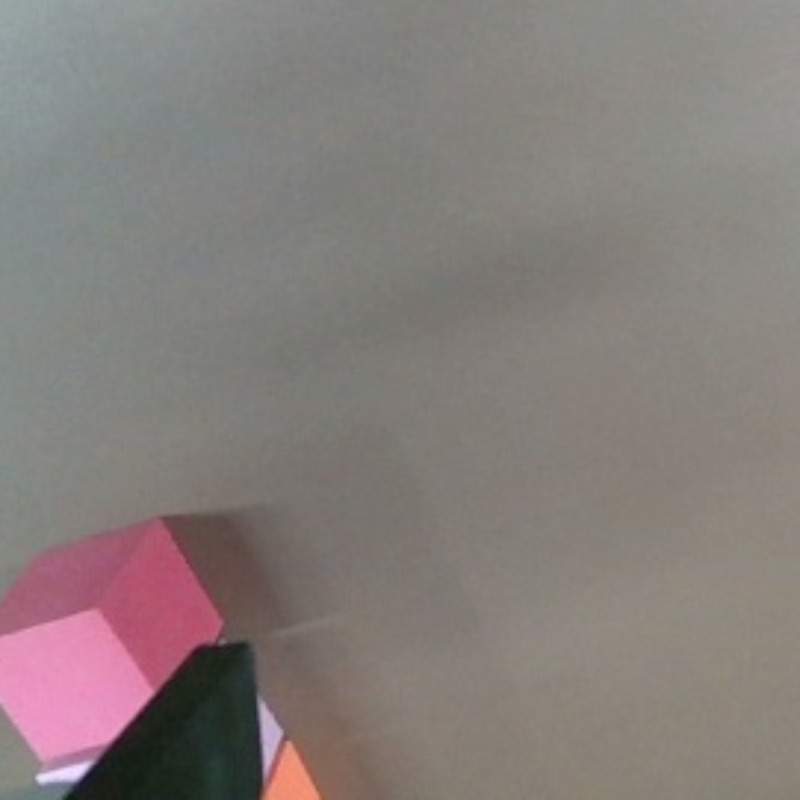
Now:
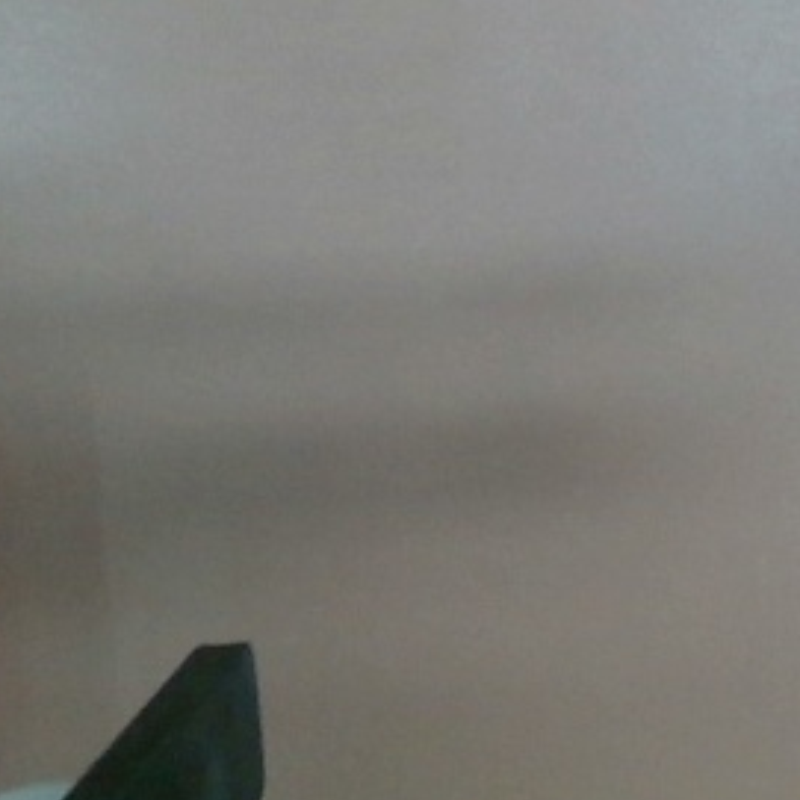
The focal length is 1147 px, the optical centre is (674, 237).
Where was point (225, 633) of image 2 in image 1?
[636, 633]
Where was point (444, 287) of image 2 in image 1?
out of view
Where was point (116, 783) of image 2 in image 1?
on the gripper
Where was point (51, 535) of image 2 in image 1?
[395, 584]
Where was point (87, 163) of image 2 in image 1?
[280, 134]
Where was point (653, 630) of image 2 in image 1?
out of view
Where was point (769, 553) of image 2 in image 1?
out of view
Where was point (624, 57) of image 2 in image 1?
out of view
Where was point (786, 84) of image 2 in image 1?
out of view
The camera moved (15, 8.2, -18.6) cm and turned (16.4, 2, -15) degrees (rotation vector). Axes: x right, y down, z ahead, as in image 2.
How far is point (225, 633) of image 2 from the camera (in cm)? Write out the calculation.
In image 1: (636, 633)
Lens distortion: small
Corrected for the turn = (636, 633) rotated by (-16.4, -2, 15) degrees = (422, 1017)
Parallax in y = 1017 - 633 = 384 px
Pixels from centre = 1017 - 237 = 780 px
Depth = (focal length * move down - pixels from centre * move ahead) / parallax = (1147 * 8.2 - 780 * (-18.6)) / 384 = (9405.4 - (-14508)) / 384 = 23913.4 / 384 = 62.3 cm
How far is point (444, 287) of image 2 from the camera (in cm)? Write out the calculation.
In image 1: out of view, so can't triangulate
Depth ≈ 60.7 cm
